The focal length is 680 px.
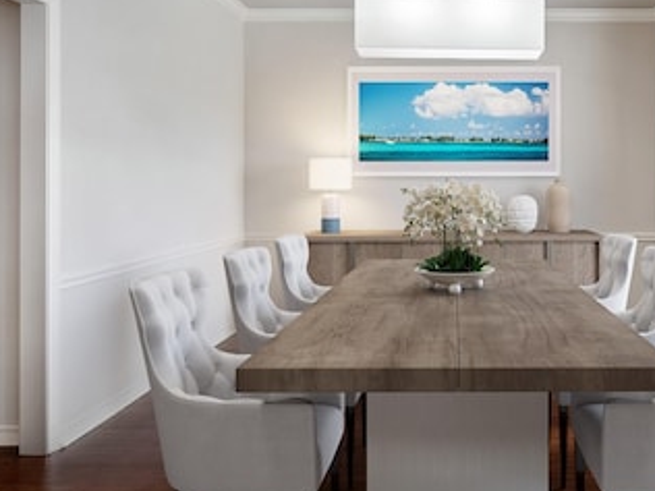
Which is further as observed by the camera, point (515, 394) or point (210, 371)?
point (210, 371)

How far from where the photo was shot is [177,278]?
2.58m

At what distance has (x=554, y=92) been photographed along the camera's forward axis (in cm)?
547

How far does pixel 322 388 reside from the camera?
5.62ft

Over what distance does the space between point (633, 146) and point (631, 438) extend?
4.23 m

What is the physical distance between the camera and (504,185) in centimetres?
563

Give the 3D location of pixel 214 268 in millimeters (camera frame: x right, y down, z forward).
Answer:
(-825, 157, 5493)

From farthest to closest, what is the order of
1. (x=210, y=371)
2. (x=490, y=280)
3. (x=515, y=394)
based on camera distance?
(x=490, y=280) → (x=210, y=371) → (x=515, y=394)

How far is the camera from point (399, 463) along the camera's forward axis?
6.90ft

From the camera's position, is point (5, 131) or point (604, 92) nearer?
point (5, 131)

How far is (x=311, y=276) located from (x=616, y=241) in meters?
2.44

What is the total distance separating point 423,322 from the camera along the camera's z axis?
87.9 inches

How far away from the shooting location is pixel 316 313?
2473mm

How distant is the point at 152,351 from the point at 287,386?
25.0 inches

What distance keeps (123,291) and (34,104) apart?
1.14m

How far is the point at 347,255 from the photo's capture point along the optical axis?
526 cm

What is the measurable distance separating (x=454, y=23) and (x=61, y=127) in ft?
6.20

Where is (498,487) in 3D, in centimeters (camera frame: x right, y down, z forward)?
(52, 72, 206)

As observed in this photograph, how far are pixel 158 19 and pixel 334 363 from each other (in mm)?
3246

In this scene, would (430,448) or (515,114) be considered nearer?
(430,448)

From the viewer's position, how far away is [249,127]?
236 inches

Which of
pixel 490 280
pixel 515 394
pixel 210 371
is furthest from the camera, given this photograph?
pixel 490 280

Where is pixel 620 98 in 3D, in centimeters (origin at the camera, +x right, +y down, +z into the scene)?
(249, -125, 543)
